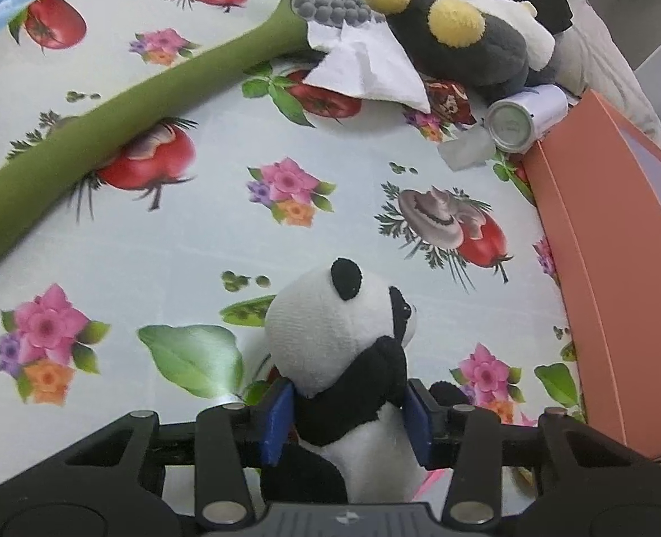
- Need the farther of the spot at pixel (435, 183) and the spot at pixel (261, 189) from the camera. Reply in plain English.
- The spot at pixel (435, 183) is deeper.
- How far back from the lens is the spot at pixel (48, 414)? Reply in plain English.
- It's roughly 5.8 in from the lens.
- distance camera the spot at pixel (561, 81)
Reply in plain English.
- Maybe 25.8 in.
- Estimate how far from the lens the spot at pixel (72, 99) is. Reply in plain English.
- About 9.4 in.
